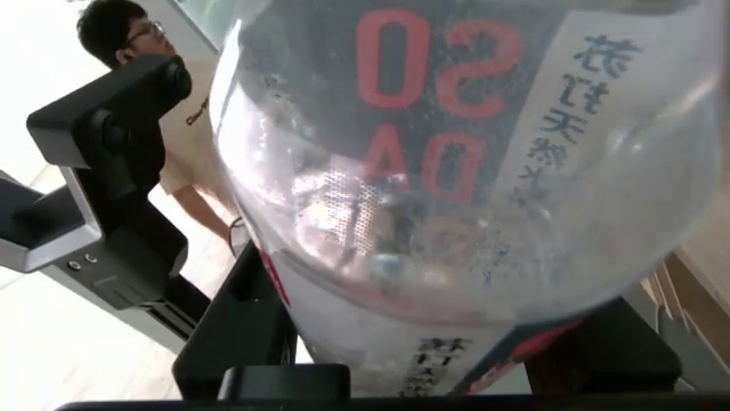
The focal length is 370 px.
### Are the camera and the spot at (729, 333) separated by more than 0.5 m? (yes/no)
yes

